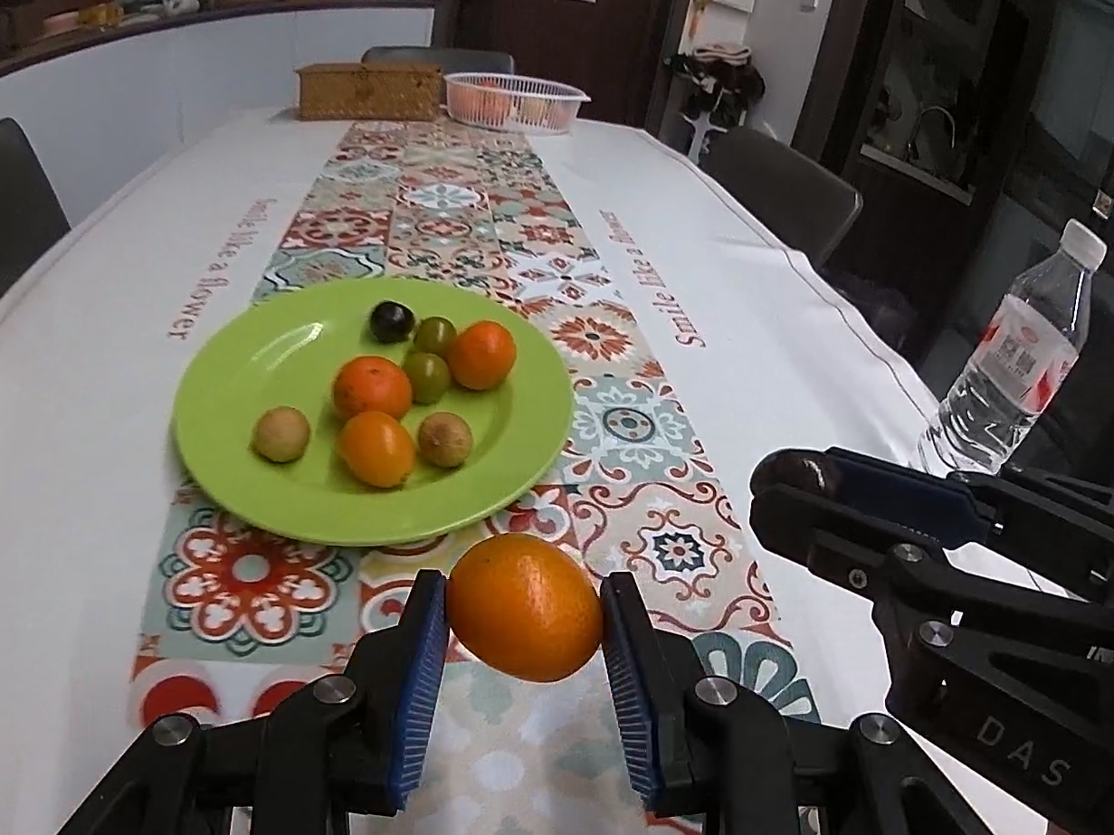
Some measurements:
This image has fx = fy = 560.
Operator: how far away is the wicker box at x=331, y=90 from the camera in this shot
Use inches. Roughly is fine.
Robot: 31
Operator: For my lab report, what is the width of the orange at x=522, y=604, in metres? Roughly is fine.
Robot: 0.03
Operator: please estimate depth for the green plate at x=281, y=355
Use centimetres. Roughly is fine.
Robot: 31
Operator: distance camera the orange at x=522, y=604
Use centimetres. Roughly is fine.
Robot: 11
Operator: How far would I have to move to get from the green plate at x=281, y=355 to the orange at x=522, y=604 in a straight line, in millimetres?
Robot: 270
